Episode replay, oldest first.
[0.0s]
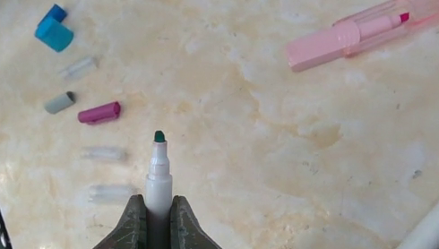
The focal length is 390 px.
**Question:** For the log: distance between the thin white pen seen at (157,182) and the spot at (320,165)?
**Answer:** 16.7 centimeters

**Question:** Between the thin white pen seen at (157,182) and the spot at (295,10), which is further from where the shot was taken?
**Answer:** the spot at (295,10)

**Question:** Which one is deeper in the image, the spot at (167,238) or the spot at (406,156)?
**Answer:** the spot at (406,156)

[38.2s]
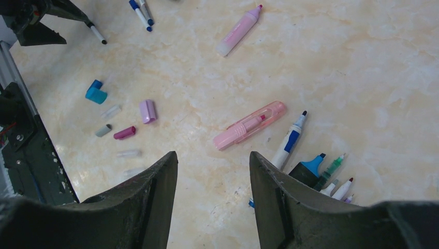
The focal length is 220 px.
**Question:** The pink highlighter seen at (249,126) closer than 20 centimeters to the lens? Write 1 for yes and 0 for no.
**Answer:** 0

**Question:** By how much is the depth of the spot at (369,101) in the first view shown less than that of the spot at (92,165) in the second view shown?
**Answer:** 13.4 centimeters

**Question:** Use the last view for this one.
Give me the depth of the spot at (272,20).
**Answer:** 35.2 centimeters

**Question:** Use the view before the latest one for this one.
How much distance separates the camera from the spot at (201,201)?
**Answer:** 28.6 centimeters

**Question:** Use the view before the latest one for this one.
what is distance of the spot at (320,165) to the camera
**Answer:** 26.5 centimeters

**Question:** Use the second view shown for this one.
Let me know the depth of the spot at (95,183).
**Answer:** 38.9 centimeters

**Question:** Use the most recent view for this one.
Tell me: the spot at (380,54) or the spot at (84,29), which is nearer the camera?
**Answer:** the spot at (380,54)

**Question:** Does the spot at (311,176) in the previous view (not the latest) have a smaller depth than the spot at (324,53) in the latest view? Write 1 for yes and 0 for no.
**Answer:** 1

